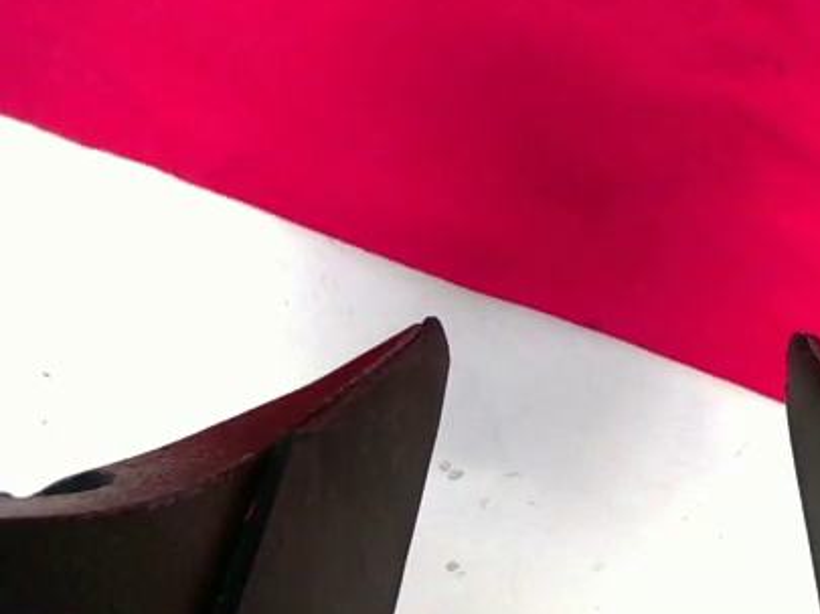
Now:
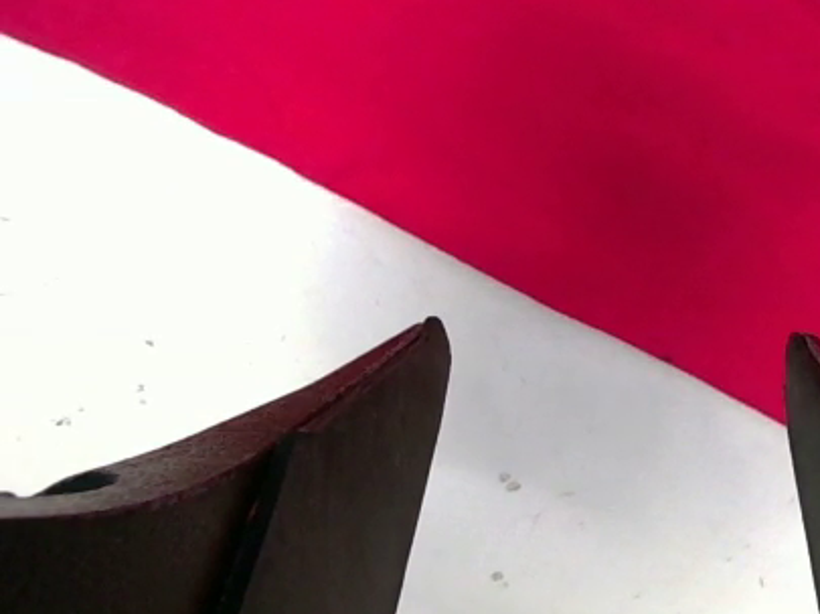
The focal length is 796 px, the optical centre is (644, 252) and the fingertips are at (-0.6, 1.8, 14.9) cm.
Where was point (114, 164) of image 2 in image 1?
out of view
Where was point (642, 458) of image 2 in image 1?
[587, 431]
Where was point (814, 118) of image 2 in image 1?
[712, 70]
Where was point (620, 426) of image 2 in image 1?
[560, 401]
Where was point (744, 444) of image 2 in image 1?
[688, 404]
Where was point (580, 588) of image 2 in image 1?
[539, 567]
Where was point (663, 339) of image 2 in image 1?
[593, 310]
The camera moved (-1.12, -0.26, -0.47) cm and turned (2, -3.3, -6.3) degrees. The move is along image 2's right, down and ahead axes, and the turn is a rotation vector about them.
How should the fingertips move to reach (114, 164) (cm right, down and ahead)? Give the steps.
Same point in image 1: out of view, so can't triangulate
Depth ≈ 20.9 cm
Right of the camera ≈ -14.1 cm
Down from the camera ≈ -2.3 cm
Offset = (right, down, depth) - fingertips = (-14.1, -2.3, 20.9) - (-0.6, 1.8, 14.9) = (-13.5, -4.1, 6.0) cm
Between the fingers? no
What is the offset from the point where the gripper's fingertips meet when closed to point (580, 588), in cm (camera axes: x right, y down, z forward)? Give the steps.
Same point in image 1: (539, 567)
Lens distortion: small
With the camera's turn undone = (539, 567) rotated by (-2, 3.3, 6.3) degrees = (548, 586)
Parallax in x = 548 - 580 = -32 px
Pixels from centre = 548 - 644 = -96 px
Depth = (focal length · move right - pixels from centre · move ahead) / parallax = (796 · (-1.12) - (-96) · (-0.47)) / (-32) = (-891.52 - 45.12) / (-32) = -936.64 / (-32) = 29.3 cm
Right of the camera = (x - centre x) · depth / focal length = (580 - 644) · 29.3 / 796 = -2.4 cm
Down from the camera = (y - centre y) · depth / focal length = (588 - 252) · 29.3 / 796 = 12.4 cm
Offset = (right, down, depth) - fingertips = (-2.4, 12.4, 29.3) - (-0.6, 1.8, 14.9) = (-1.8, 10.6, 14.4) cm
Between the fingers? no
